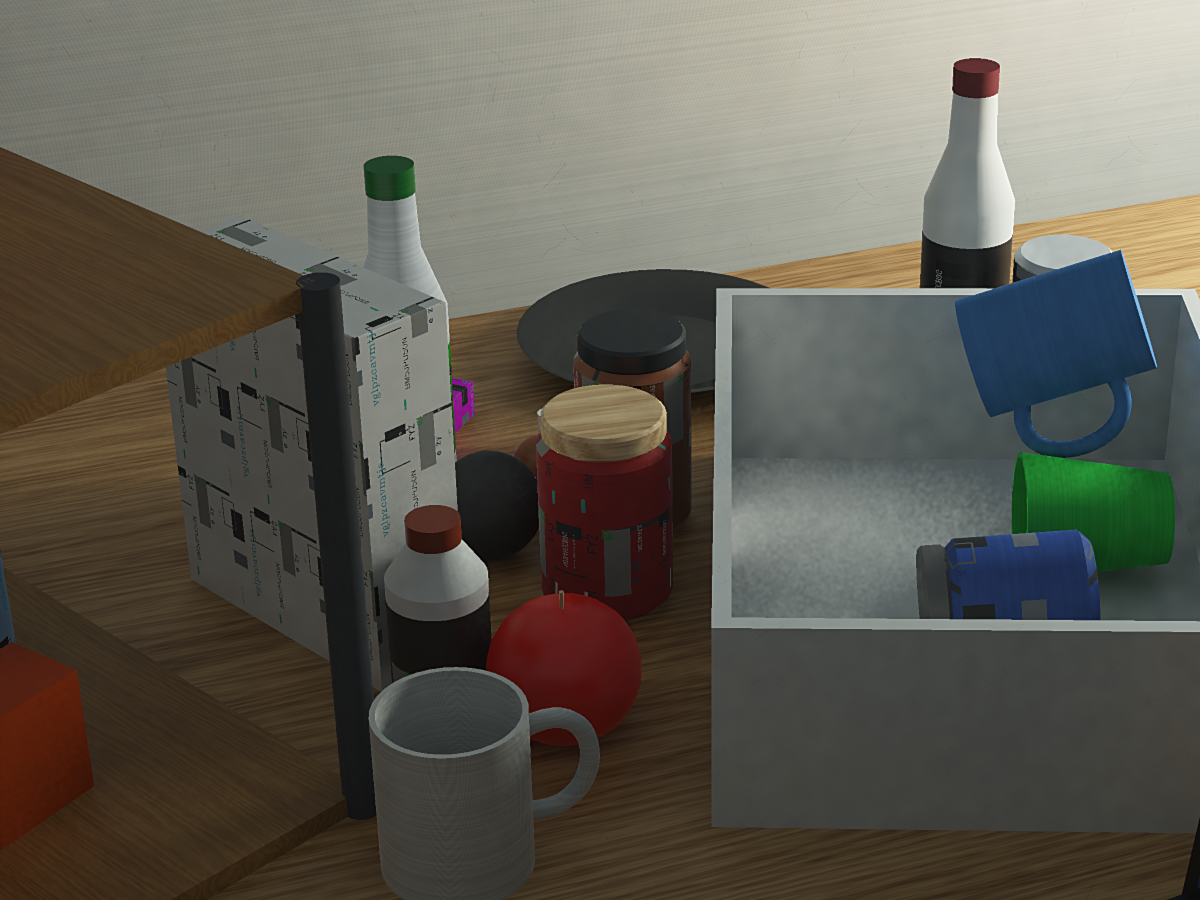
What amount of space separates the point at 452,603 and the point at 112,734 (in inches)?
7.77

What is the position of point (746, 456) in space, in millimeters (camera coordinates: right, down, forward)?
(96, 4, 1542)

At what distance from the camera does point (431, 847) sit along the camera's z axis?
113.0 cm

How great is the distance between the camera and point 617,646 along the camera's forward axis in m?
1.236

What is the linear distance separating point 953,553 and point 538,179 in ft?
2.239

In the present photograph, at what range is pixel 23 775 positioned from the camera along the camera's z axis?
46.35 inches

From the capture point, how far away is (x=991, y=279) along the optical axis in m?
1.569

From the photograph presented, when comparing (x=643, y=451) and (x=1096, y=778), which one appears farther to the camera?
(x=643, y=451)

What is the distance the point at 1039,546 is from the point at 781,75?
2.348 ft

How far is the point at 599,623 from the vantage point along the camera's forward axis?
48.78 inches

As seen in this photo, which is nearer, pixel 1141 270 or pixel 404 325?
pixel 404 325

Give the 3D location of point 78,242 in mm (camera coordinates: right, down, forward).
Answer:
(-249, -99, 1128)

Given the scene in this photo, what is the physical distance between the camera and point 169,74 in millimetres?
1736

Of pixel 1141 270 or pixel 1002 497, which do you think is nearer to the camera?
pixel 1002 497

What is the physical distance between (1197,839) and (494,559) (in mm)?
481

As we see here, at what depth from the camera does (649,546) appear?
4.440 feet

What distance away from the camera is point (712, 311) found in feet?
5.688
